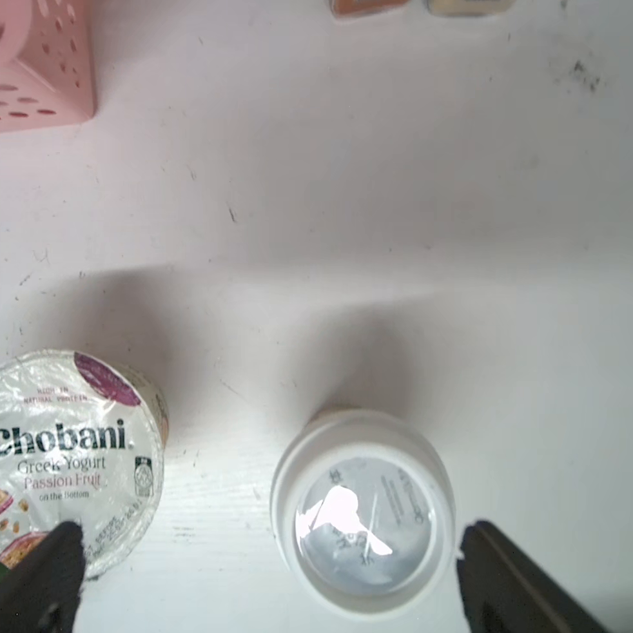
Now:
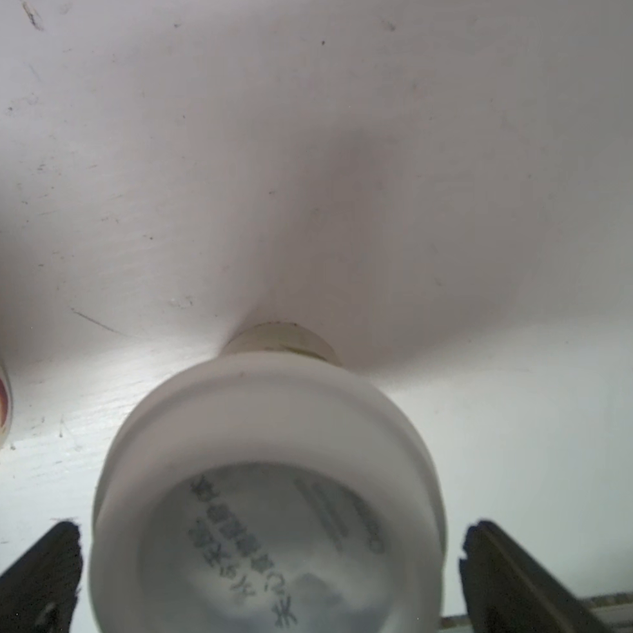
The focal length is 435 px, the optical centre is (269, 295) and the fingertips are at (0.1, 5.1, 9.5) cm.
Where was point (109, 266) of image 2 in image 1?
[249, 356]
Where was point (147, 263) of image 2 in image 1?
[273, 357]
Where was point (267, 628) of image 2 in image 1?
[357, 566]
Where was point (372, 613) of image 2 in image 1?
[413, 559]
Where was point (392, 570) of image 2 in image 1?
[425, 534]
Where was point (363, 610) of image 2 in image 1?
[408, 557]
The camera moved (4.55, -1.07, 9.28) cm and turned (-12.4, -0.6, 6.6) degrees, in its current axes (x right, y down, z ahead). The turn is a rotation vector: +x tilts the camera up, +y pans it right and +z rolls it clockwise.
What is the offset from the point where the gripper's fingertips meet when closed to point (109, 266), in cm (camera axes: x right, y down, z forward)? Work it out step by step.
Match in image 1: (249, 356)
Lens distortion: small
Without the rotation = (249, 356) rotated by (12.4, 0.6, -6.6) degrees = (255, 263)
Parallax in x = 255 - 109 = 146 px
Pixels from centre = 255 - 269 = -14 px
Depth = (focal length * move right - pixels from centre * move ahead) / parallax = (435 * 4.55 - (-14) * 9.28) / 146 = (1979.25 - (-129.92)) / 146 = 2109.17 / 146 = 14.4 cm
Right of the camera = (x - centre x) * depth / focal length = (109 - 269) * 14.4 / 435 = -5.3 cm
Down from the camera = (y - centre y) * depth / focal length = (266 - 295) * 14.4 / 435 = -1.0 cm
Offset = (right, down, depth) - fingertips = (-5.3, -1.0, 14.4) - (0.1, 5.1, 9.5) = (-5.4, -6.1, 4.9) cm
Would the fingertips close on that exact spot? no
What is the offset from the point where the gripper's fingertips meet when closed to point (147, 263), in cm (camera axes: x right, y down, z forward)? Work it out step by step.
Match in image 1: (273, 357)
Lens distortion: small
Without the rotation = (273, 357) rotated by (12.4, 0.6, -6.6) degrees = (279, 261)
Parallax in x = 279 - 147 = 132 px
Pixels from centre = 279 - 269 = 10 px
Depth = (focal length * move right - pixels from centre * move ahead) / parallax = (435 * 4.55 - 10 * 9.28) / 132 = (1979.25 - 92.8) / 132 = 1886.45 / 132 = 14.3 cm
Right of the camera = (x - centre x) * depth / focal length = (147 - 269) * 14.3 / 435 = -4.0 cm
Down from the camera = (y - centre y) * depth / focal length = (263 - 295) * 14.3 / 435 = -1.1 cm
Offset = (right, down, depth) - fingertips = (-4.0, -1.1, 14.3) - (0.1, 5.1, 9.5) = (-4.1, -6.2, 4.8) cm
Would the fingertips close on that exact spot? no
